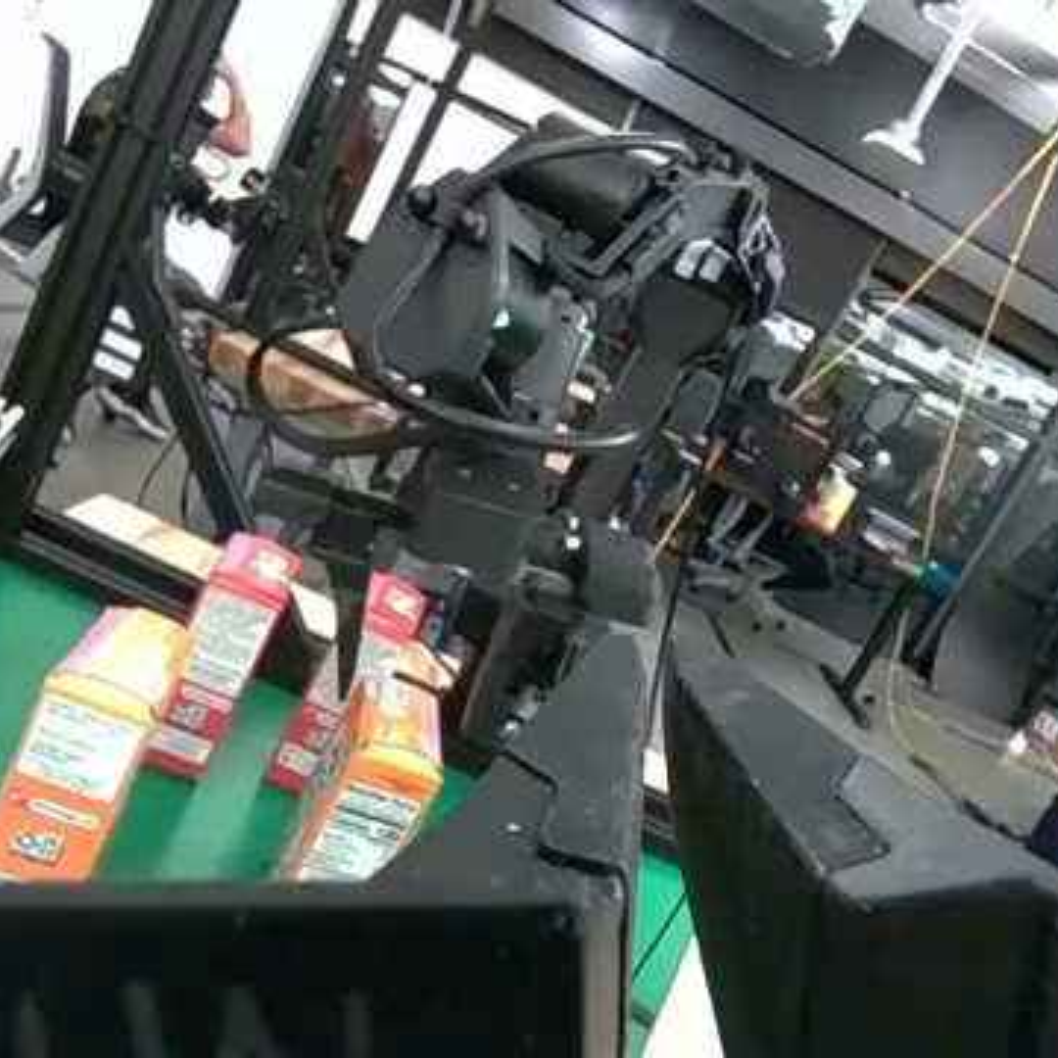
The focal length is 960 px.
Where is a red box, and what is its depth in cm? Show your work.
Location: (242, 601)
Edges: (160, 768), (271, 540)
Apparent size = √((271 − 160)² + (768 − 540)²) = 254 px
Real size ≈ 13.7 cm
Depth = focal length × real size / apparent size = 960 × 13.7 / 254 = 51.8 cm
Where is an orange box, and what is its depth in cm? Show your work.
Location: (60, 803)
Edges: (25, 733), (130, 779)
Apparent size = √((130 − 25)² + (779 − 733)²) = 115 px
Real size ≈ 4.1 cm
Depth = focal length × real size / apparent size = 960 × 4.1 / 115 = 34.2 cm
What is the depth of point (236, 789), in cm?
54.1
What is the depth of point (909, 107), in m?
4.10
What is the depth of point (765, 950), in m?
0.07
